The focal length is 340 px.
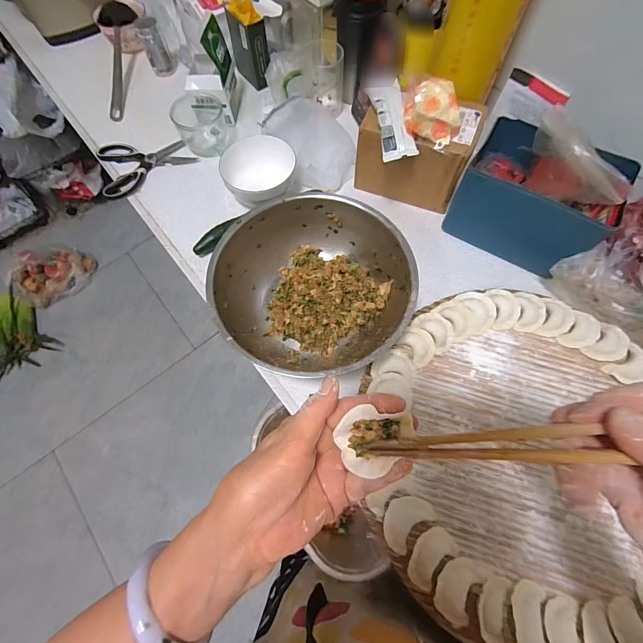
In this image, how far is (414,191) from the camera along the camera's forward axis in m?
0.571

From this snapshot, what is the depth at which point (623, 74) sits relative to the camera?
441 mm

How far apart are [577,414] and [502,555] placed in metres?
0.294

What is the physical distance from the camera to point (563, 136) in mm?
433

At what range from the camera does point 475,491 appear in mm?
414

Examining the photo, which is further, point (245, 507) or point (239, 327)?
point (239, 327)

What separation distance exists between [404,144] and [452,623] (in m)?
0.584

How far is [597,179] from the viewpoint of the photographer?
1.394ft

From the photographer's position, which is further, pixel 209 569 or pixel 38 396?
pixel 38 396

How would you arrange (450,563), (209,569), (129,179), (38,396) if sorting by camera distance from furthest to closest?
(38,396)
(129,179)
(450,563)
(209,569)

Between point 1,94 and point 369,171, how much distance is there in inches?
48.48

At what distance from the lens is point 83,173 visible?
4.760ft

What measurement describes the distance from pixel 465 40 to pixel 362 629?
0.754 meters

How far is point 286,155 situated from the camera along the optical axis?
0.595m

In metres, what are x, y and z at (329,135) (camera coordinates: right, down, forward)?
(0.014, -0.352, 0.633)

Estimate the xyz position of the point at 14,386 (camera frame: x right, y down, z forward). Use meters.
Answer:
(-1.174, 0.250, 1.279)

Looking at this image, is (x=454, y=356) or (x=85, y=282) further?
(x=85, y=282)

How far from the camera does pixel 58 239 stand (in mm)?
1521

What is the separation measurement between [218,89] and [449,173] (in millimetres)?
450

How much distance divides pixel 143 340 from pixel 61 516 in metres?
0.636

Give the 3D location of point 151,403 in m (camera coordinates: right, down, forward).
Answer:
(-0.641, 0.310, 1.265)

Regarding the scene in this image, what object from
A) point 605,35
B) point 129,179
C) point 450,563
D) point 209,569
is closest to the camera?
point 209,569

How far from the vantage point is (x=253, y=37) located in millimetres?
647
